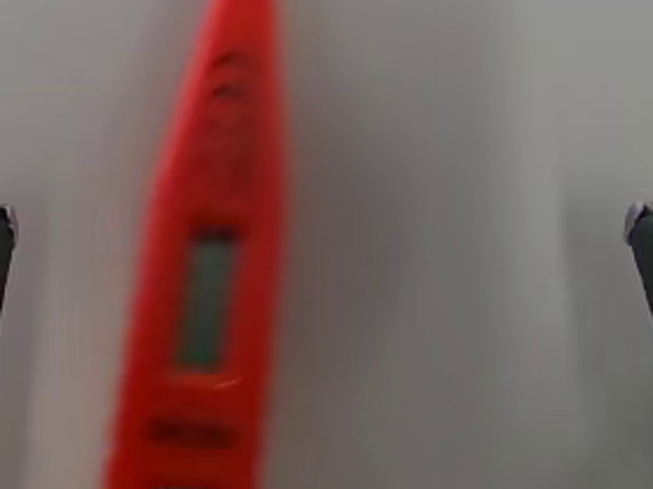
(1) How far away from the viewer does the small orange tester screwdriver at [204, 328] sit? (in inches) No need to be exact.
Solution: 4 inches
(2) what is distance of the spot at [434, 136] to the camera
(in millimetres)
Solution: 123 millimetres
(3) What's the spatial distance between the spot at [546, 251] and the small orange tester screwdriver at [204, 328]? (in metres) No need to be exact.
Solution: 0.05 metres
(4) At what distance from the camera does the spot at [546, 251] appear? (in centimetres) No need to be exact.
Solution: 12 centimetres
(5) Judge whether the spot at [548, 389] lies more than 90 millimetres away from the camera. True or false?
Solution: true
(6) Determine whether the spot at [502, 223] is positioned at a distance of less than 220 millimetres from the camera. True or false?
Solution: true
